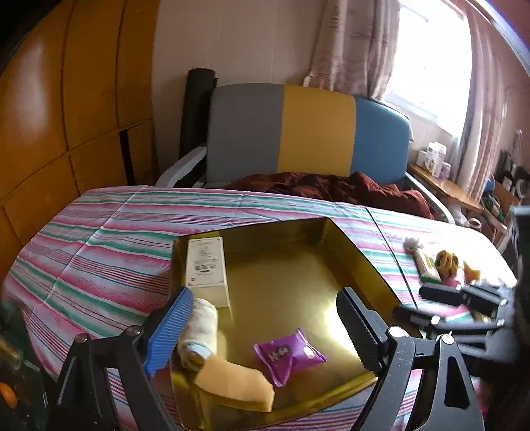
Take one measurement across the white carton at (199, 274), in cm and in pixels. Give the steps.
Physical size ~ 5.5 cm
Opposite edges: (184, 276), (226, 272)
Size in pixels = sqrt((226 - 184)**2 + (276 - 272)**2) = 42 px
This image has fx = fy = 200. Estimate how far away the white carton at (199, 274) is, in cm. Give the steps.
Depth = focal length * physical size / size in pixels = 200 * 5.5 / 42 = 26.2 cm
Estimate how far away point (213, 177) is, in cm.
105.6
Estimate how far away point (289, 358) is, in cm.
17.8
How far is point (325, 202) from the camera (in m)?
0.536
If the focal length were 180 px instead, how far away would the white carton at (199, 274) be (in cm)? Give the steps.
Depth = focal length * physical size / size in pixels = 180 * 5.5 / 42 = 23.6 cm
